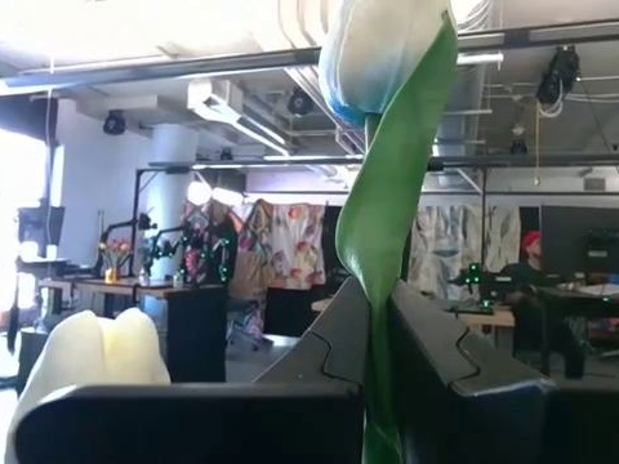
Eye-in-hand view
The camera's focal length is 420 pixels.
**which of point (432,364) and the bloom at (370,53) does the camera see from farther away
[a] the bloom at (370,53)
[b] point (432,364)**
[a] the bloom at (370,53)

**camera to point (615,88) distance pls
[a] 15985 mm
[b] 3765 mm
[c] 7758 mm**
[b] 3765 mm

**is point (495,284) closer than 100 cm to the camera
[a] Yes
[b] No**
[b] No

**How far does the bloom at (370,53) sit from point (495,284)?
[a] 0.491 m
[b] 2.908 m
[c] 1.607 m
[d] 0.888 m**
[b] 2.908 m

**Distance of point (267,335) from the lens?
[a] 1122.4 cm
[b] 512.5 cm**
[b] 512.5 cm

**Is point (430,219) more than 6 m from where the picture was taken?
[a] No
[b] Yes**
[a] No

